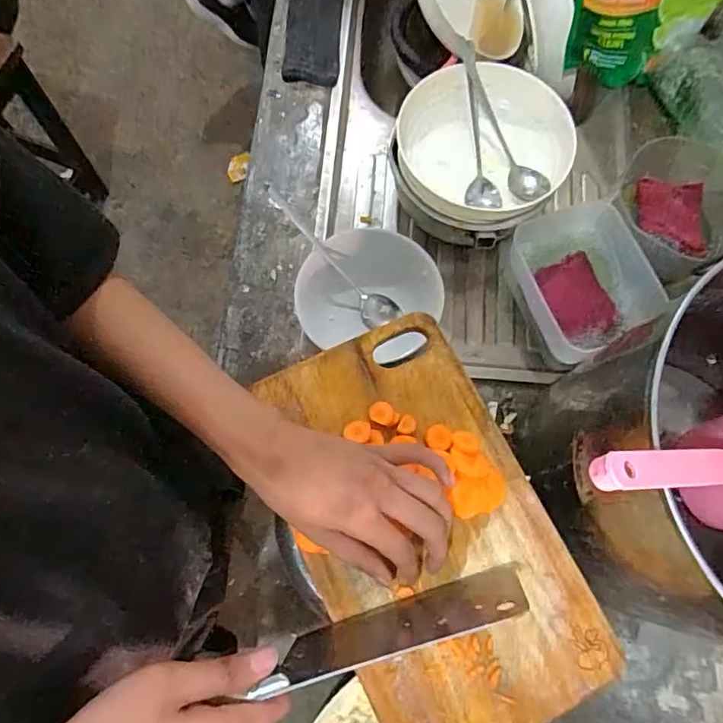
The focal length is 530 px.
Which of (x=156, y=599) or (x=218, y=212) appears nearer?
(x=156, y=599)

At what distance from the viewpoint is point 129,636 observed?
33.4 centimetres

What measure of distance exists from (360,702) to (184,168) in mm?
1700

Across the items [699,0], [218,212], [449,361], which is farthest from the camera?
[218,212]

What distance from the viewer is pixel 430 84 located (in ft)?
2.048

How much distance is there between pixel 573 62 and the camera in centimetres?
76.0

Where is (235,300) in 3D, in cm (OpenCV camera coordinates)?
(-14.9, -7.1, 63.7)

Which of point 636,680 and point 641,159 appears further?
point 641,159

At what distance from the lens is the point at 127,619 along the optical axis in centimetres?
33.3

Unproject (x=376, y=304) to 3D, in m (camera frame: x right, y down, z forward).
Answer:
(0.017, -0.062, 0.605)

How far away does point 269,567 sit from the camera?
0.537 meters

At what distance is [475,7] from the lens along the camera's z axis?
0.845 meters

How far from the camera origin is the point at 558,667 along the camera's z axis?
1.203ft

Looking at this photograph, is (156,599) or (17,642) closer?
(17,642)

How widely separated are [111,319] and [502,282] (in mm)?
448

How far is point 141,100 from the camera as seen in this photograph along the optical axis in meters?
1.753

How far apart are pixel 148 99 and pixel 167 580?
1777 millimetres

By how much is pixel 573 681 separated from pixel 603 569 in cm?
8.4

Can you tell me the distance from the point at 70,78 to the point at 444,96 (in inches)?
63.73

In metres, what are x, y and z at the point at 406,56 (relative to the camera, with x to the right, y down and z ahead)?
(0.067, -0.449, 0.820)

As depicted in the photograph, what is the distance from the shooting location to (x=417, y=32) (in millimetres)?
788

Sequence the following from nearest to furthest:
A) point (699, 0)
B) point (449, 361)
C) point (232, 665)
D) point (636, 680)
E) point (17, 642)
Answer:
point (17, 642), point (232, 665), point (449, 361), point (636, 680), point (699, 0)

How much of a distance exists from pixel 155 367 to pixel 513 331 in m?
0.417
